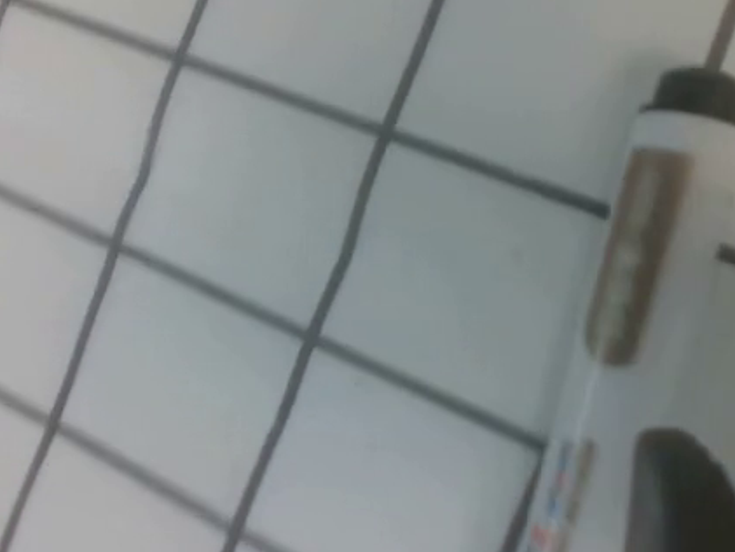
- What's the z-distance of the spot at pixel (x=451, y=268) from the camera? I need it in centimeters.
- About 18.1 centimeters from the camera.
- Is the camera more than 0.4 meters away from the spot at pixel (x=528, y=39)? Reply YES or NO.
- NO
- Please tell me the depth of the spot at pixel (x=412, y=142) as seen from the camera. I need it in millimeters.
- 186 millimeters or so.
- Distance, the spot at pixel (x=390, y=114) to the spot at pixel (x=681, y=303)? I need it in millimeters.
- 63 millimeters or so.
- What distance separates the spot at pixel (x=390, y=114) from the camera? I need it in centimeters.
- Somewhere near 18.8 centimeters.
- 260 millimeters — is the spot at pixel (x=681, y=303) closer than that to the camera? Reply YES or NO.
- YES
